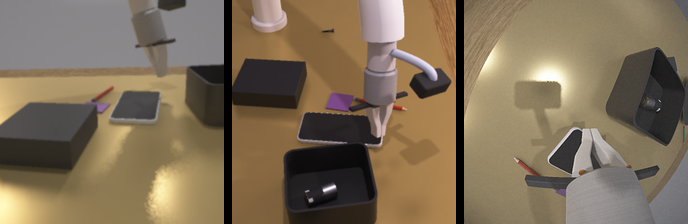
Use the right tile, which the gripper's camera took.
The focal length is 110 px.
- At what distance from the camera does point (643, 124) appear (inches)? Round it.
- 8 inches
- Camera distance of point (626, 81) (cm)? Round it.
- 15 centimetres
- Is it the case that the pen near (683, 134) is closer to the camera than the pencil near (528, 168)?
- no
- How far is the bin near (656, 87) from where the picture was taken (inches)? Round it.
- 8 inches
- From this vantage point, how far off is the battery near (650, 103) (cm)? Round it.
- 18 centimetres
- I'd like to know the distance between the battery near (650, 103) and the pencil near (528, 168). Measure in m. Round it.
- 0.24 metres
